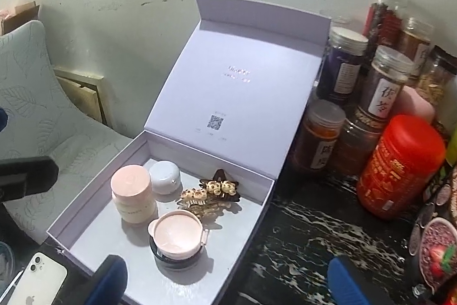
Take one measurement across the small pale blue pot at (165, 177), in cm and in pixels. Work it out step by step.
Real size: about 5.2 cm
Opposite edges: (162, 160), (168, 194)
Apparent size = sqrt((168 - 162)^2 + (194 - 160)^2) = 35 px
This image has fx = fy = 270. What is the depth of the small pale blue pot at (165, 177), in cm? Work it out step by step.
Distance = focal length * real size / apparent size = 270 * 5.2 / 35 = 40.1 cm
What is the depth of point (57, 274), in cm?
29.6
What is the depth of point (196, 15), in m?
0.517
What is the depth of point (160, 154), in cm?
43.3
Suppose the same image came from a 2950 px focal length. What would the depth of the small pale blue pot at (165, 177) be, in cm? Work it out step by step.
Distance = focal length * real size / apparent size = 2950 * 5.2 / 35 = 438.3 cm
